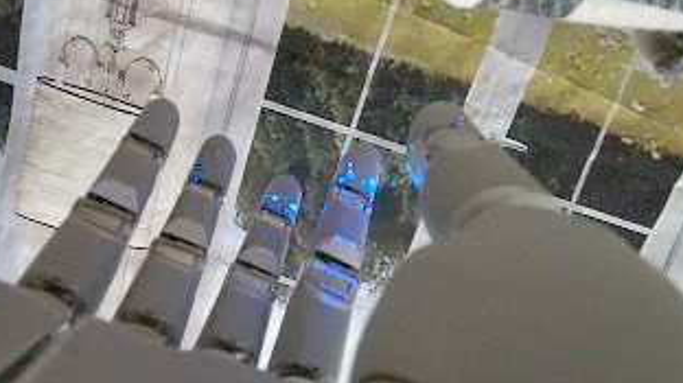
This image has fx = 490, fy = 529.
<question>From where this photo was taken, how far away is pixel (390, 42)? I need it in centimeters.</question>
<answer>39.0 centimeters from the camera.</answer>
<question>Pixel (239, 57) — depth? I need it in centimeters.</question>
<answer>Roughly 37.4 centimeters from the viewpoint.</answer>
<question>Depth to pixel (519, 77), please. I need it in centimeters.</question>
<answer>Close to 41.1 centimeters.</answer>
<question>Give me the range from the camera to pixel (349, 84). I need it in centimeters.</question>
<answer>It's about 39.2 centimeters away.</answer>
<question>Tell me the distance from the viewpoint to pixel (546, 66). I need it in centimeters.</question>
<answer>Close to 41.3 centimeters.</answer>
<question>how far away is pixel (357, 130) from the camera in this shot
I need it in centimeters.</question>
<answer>Maybe 40.0 centimeters.</answer>
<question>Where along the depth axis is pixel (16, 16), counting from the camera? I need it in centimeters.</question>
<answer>It's about 34.4 centimeters away.</answer>
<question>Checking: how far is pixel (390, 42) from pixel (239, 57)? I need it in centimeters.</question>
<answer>11.5 centimeters</answer>
